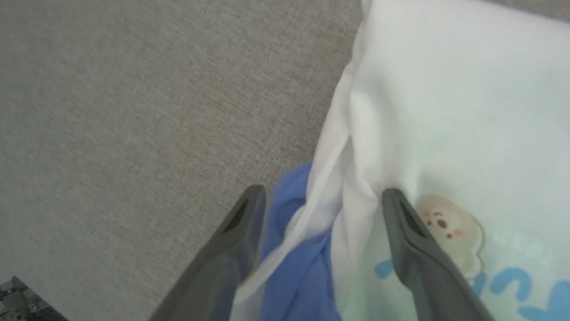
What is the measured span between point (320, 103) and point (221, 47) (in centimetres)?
5.5

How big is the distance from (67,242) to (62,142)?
0.165 ft

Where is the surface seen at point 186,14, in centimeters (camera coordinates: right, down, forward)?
(-4.7, -7.0, 14.8)

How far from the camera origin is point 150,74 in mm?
149

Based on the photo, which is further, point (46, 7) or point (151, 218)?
point (46, 7)

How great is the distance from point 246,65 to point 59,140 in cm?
10.4

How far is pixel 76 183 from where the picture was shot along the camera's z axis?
154 mm

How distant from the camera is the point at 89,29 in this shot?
16.0 centimetres

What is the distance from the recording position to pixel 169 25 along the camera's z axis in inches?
5.87

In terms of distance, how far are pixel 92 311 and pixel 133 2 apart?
15.5 centimetres

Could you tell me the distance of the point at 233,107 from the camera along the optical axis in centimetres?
13.8

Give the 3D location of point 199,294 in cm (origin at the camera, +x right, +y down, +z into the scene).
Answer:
(-1.9, 3.0, 6.6)

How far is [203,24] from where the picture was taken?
0.145m

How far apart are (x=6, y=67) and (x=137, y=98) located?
0.089 metres

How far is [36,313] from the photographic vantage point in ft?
0.531

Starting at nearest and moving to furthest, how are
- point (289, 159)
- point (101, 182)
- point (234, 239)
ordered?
point (234, 239), point (289, 159), point (101, 182)

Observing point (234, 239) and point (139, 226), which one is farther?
point (139, 226)

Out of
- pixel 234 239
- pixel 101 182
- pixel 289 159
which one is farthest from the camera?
pixel 101 182

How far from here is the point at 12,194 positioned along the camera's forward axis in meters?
0.165

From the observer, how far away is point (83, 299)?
15.1cm

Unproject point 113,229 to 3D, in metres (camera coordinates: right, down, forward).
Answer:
(-0.082, 0.033, 0.147)

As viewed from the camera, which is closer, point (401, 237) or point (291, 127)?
point (401, 237)
